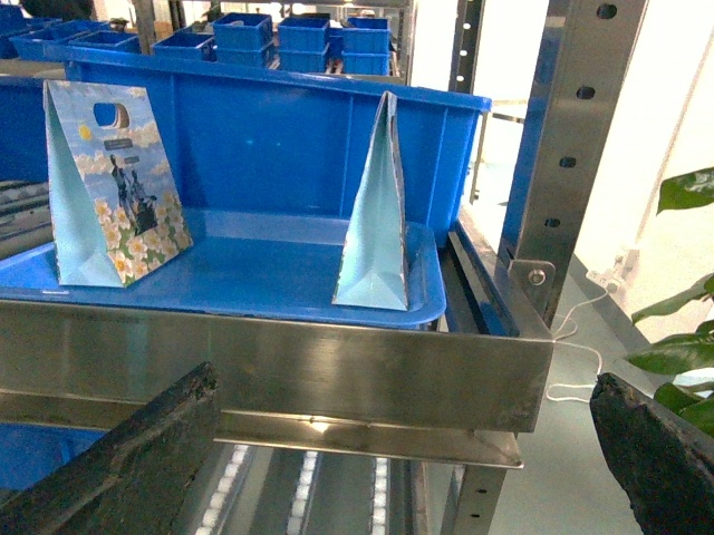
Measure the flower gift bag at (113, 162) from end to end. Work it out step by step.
True size ≈ 16.6 cm
Opposite edges: (104, 85), (128, 284)
Size in the image = √((128 − 104)² + (284 − 85)²) = 200 px
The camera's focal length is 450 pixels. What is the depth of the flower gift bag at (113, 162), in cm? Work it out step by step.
Depth = focal length × true size / size in the image = 450 × 16.6 / 200 = 37.4 cm
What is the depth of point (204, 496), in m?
0.871
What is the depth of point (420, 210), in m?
0.517
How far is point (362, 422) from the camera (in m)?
0.309
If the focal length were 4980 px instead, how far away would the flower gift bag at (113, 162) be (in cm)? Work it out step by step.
Depth = focal length × true size / size in the image = 4980 × 16.6 / 200 = 413.3 cm
